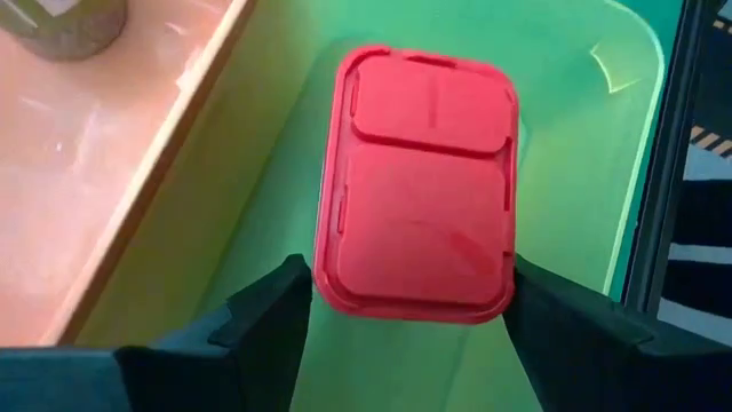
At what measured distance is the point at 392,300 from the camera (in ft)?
0.278

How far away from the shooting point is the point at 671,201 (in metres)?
0.197

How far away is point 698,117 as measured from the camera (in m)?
0.208

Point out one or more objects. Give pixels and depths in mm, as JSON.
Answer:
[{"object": "pink-red box", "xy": [418, 184], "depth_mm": 87}, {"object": "yellow-green tray", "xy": [583, 127], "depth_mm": 151}]

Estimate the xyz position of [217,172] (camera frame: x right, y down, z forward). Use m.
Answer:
(-0.050, -0.012, 0.122)

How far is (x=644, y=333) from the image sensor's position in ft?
0.199

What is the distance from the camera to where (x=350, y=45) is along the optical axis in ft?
0.594

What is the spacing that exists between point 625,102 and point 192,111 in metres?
0.146

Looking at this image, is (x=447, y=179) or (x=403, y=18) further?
(x=403, y=18)

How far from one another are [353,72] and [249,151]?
6.8 centimetres

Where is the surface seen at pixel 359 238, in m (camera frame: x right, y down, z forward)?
(-0.002, 0.006, 0.084)

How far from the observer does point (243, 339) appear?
0.061m

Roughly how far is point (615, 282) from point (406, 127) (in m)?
0.163

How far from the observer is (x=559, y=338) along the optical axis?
7.5 cm

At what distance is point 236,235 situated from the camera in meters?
0.161

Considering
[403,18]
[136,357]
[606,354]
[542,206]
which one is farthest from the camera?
[403,18]

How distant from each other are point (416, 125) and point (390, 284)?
1.49 inches

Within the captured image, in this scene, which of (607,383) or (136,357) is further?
(607,383)
